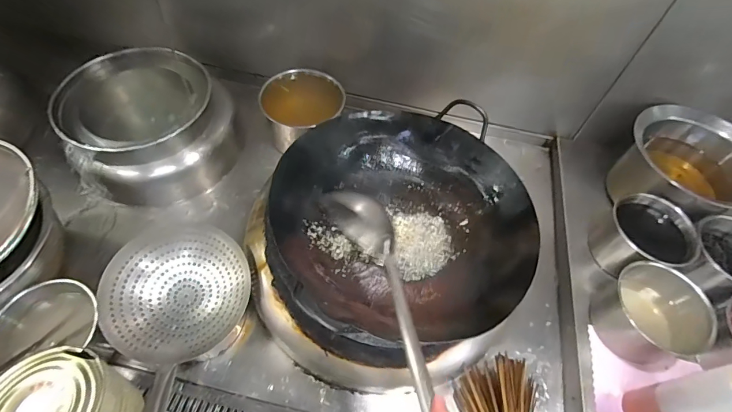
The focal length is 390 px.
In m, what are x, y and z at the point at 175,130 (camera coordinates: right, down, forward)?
(-0.390, -0.155, 0.794)

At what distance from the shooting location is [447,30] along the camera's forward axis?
3.149 ft

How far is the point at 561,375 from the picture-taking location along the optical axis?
0.726m

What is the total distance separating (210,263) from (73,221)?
35.1 cm

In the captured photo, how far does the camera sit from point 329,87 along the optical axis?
908 millimetres

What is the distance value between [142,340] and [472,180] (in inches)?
25.40

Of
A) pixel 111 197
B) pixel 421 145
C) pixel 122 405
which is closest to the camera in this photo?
pixel 122 405

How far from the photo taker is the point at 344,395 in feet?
2.249

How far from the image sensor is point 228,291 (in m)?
0.717

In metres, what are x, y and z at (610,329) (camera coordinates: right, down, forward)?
(0.448, 0.227, 0.713)

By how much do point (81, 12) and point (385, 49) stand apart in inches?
31.82

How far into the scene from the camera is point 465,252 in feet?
2.302

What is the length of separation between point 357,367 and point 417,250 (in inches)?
9.42

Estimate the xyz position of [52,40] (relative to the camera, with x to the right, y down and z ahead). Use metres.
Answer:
(-0.791, -0.419, 0.983)

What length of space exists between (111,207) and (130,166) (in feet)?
0.354

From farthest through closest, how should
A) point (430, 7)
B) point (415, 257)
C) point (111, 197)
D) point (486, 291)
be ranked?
point (430, 7) → point (111, 197) → point (415, 257) → point (486, 291)

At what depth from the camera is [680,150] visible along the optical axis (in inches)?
33.22

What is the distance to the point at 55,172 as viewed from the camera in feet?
3.042

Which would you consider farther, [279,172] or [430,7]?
[430,7]

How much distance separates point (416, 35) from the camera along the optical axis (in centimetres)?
100.1

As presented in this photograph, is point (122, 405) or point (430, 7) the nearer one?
point (122, 405)

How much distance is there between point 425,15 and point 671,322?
835mm

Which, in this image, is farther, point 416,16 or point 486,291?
point 416,16
